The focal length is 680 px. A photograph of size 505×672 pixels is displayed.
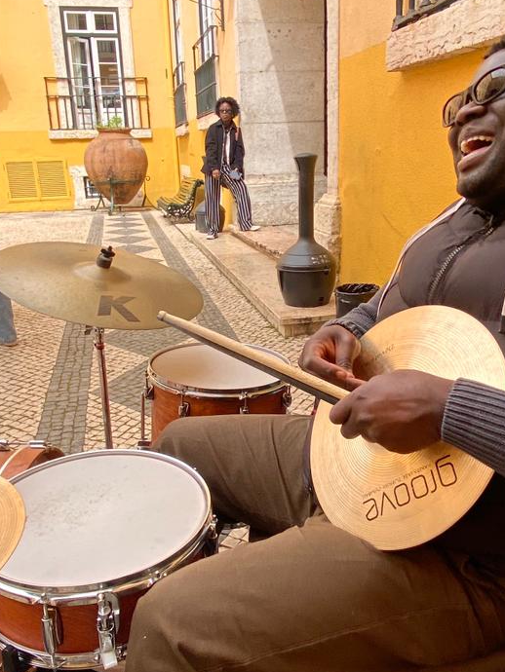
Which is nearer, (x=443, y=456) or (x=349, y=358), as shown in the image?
(x=443, y=456)

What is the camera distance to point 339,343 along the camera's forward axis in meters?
1.50

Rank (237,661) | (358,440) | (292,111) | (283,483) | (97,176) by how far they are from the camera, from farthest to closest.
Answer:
(97,176) > (292,111) > (283,483) > (358,440) > (237,661)

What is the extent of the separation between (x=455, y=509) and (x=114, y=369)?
3579 mm

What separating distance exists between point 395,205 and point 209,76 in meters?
7.35

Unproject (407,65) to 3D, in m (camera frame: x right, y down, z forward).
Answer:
(0.79, -1.38, 3.48)

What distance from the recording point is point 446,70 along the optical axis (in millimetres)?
3193

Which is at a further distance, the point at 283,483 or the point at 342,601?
the point at 283,483

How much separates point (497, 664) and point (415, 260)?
2.75ft

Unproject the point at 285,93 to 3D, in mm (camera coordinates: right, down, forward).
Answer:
(392, -2901, 8166)

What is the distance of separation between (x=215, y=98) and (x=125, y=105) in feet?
19.4

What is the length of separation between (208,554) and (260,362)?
583 mm

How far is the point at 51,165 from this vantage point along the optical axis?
48.4 ft

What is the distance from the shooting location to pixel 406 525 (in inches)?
45.4

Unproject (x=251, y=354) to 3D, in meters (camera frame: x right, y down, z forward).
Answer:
(0.00, 0.04, 1.29)

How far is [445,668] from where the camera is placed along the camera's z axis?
1201 millimetres

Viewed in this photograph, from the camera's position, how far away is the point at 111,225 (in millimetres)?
11262

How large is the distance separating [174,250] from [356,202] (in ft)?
13.4

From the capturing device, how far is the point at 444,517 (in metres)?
1.10

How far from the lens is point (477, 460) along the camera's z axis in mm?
1077

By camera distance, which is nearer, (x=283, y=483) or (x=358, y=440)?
(x=358, y=440)

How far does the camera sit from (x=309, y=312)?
4.51 metres

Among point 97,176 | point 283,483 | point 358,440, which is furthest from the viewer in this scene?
point 97,176
